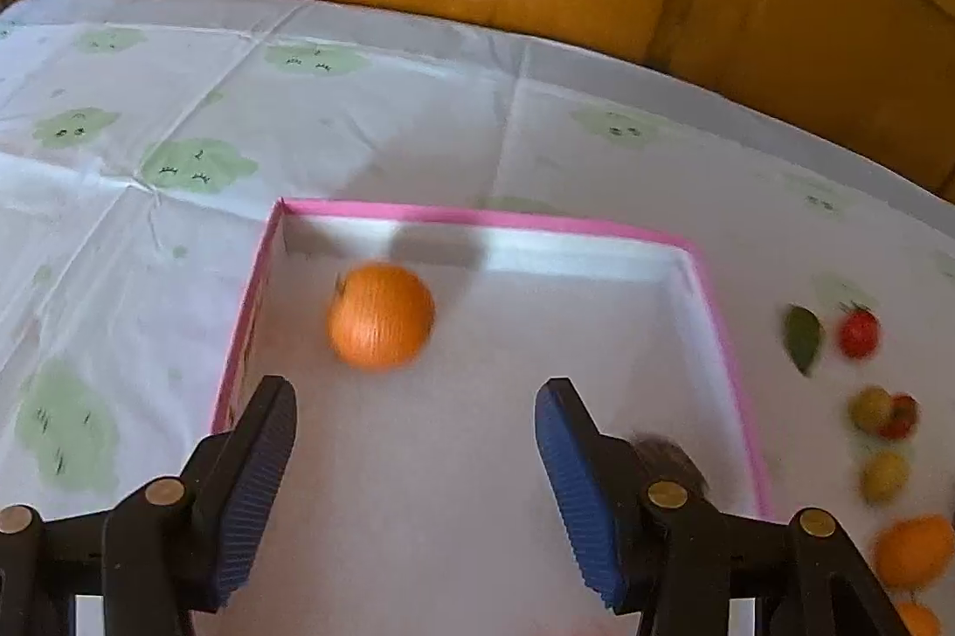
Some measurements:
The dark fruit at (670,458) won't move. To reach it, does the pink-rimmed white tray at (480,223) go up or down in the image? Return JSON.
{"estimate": "down"}
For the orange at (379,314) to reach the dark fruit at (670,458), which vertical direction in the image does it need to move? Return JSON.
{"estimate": "down"}
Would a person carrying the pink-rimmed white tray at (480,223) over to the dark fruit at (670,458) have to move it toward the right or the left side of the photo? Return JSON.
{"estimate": "right"}
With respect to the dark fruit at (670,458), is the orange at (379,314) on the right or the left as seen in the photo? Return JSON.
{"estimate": "left"}
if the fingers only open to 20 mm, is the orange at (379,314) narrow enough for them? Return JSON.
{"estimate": false}
